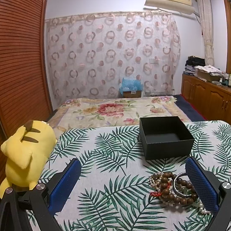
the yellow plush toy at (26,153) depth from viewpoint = 0.444 m
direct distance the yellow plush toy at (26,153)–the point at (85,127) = 0.594 m
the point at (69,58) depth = 1.934 m
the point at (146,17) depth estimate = 1.680 m
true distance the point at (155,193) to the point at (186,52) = 2.457 m
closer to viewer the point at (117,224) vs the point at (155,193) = The point at (117,224)
